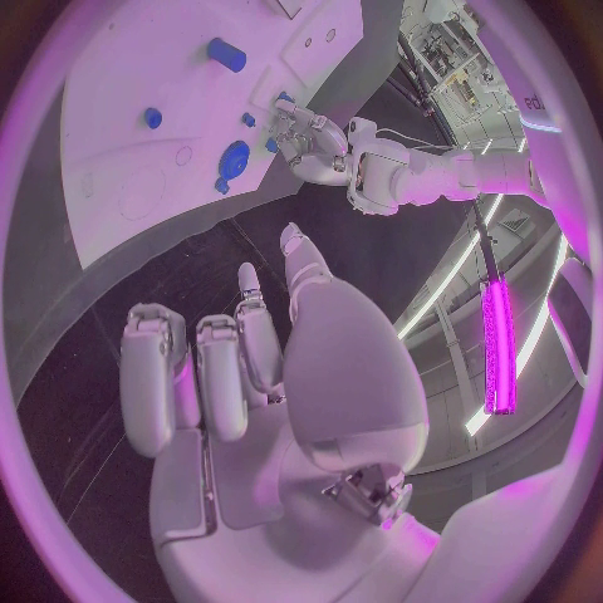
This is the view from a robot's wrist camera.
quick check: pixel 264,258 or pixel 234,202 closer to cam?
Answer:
pixel 234,202
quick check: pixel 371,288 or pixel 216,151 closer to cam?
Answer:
pixel 216,151
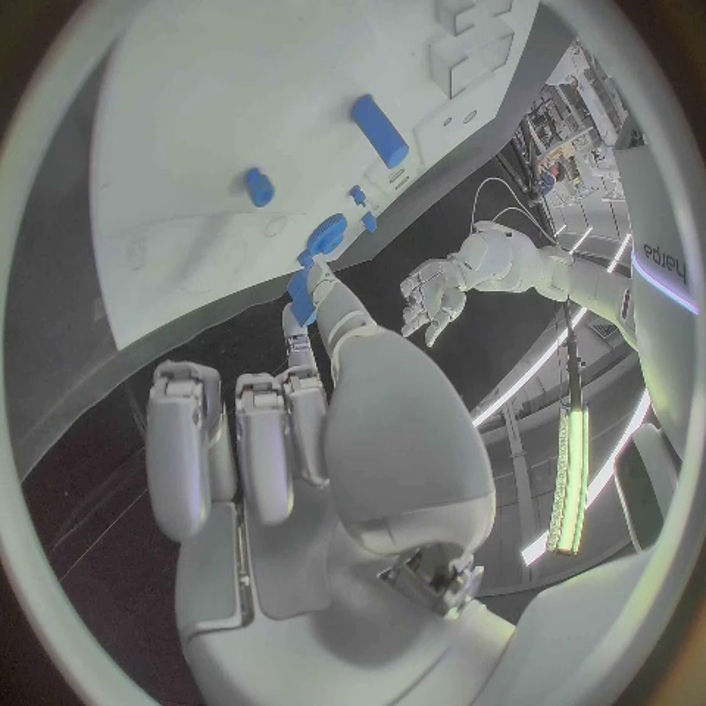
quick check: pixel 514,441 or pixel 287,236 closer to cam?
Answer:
pixel 287,236
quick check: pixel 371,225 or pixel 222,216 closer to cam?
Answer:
pixel 222,216
